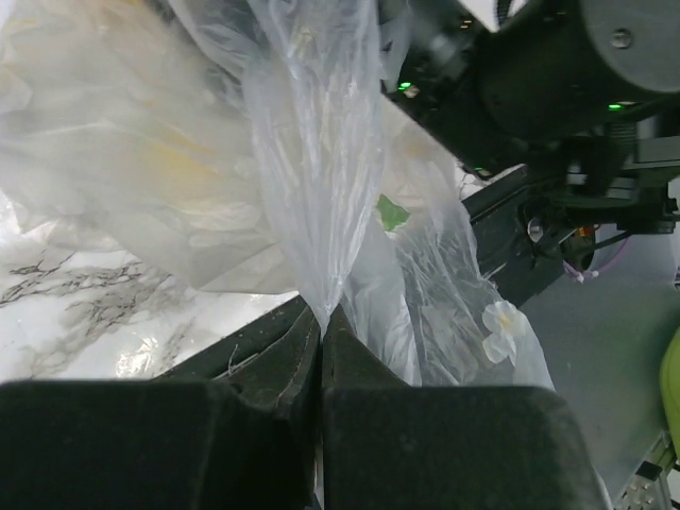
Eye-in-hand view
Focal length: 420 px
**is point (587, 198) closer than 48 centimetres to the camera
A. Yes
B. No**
A.

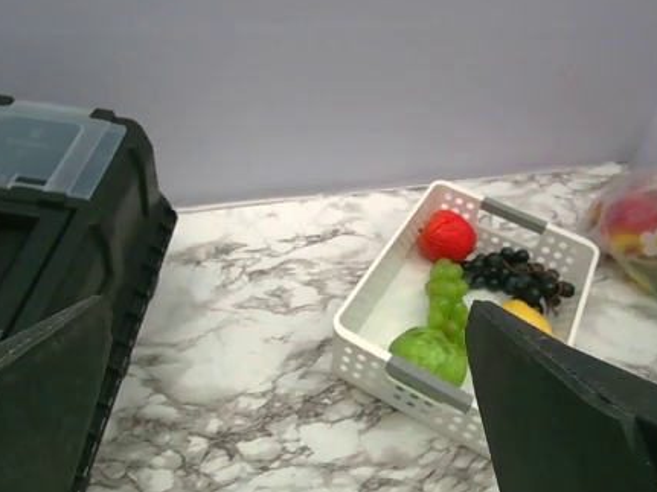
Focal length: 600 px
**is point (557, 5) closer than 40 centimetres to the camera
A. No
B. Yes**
A.

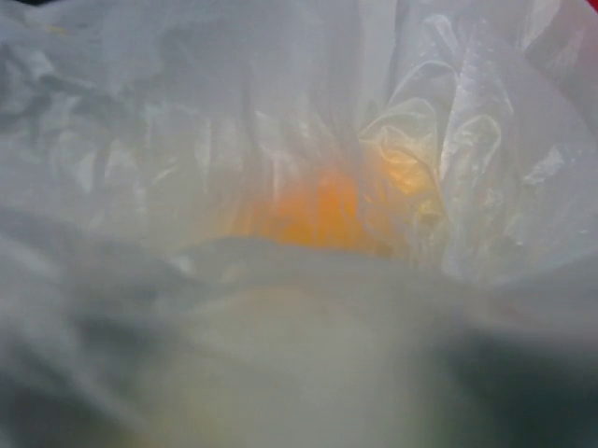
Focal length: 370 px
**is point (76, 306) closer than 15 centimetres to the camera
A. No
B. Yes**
A.

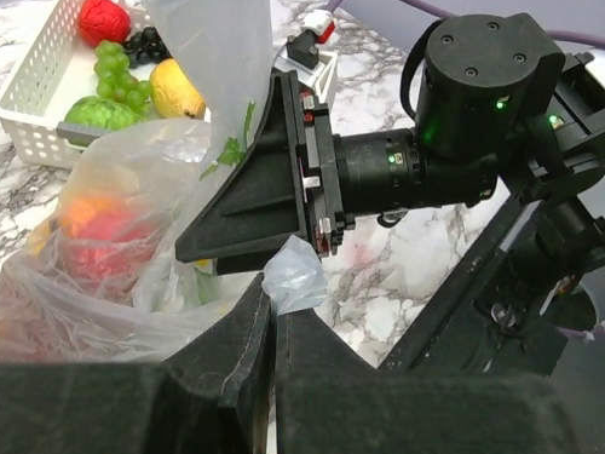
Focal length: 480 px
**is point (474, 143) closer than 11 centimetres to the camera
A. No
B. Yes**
A.

